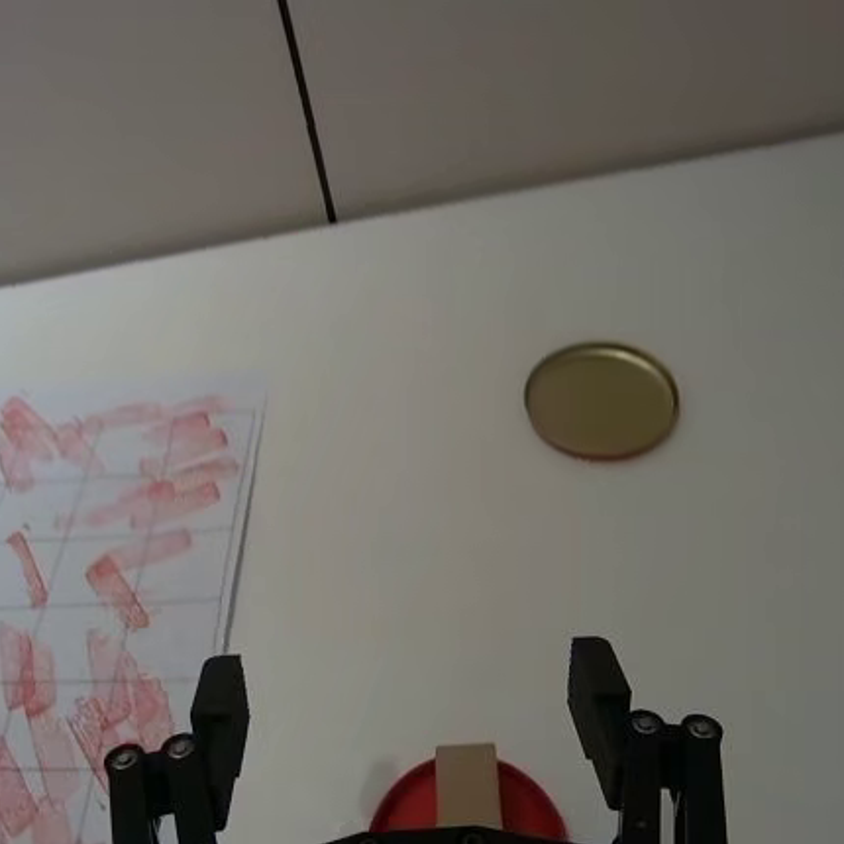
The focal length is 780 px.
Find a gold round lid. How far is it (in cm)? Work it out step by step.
Position in the image: (605, 403)
Edges: (527, 401), (678, 401)
Span in pixels = 678 - 527 = 151 px
True span ≈ 6.4 cm
Distance = focal length * true span / span in pixels = 780 * 6.4 / 151 = 33.1 cm
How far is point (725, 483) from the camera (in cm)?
30.9
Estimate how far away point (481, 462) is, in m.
0.330
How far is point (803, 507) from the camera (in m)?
0.297
